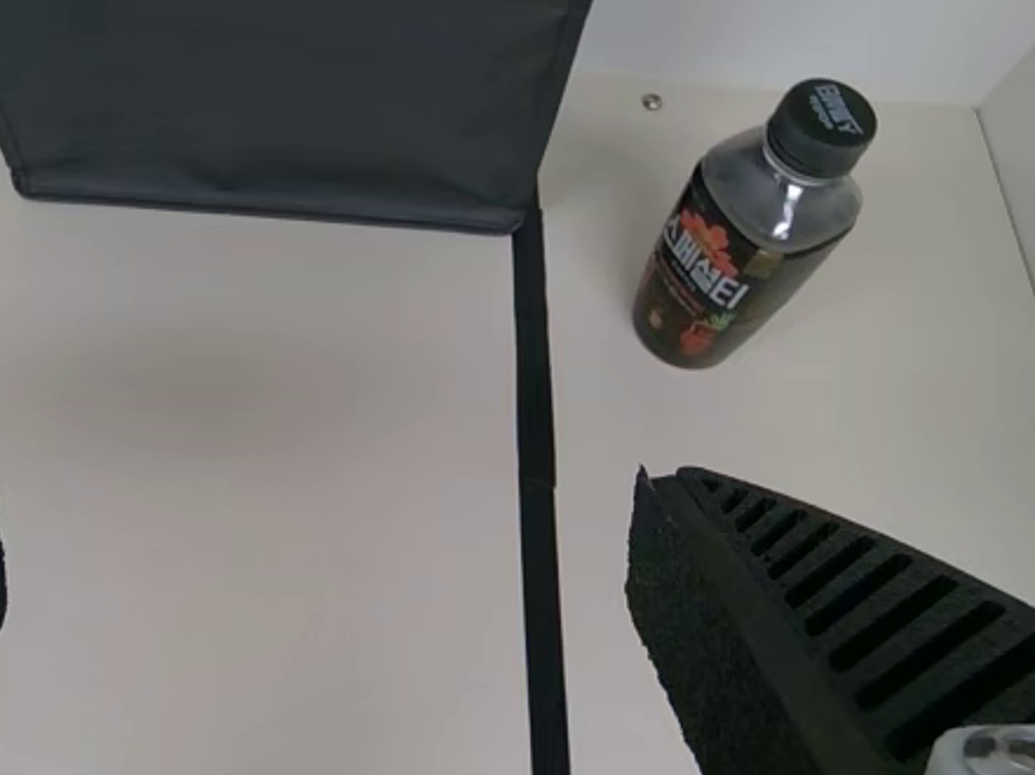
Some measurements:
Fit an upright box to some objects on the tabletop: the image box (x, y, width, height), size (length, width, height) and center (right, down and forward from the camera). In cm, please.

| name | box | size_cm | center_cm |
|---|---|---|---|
| plastic beverage bottle | [634, 80, 244, 289] | [6.3, 5.2, 16.3] | [10.4, -6.3, 46.4] |

